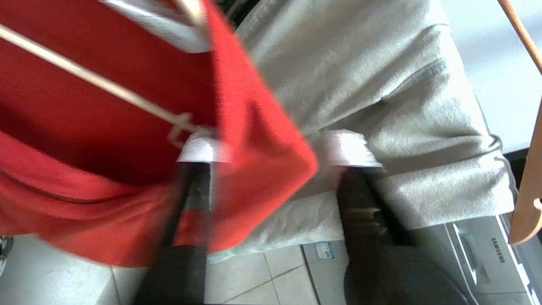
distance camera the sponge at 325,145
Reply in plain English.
I don't see any sponge in this image.
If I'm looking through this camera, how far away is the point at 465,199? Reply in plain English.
Somewhere near 12.9 in.
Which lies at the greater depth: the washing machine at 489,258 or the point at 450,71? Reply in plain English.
The washing machine at 489,258 sits farther back.
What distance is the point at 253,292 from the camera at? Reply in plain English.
I'd estimate 45.9 in.
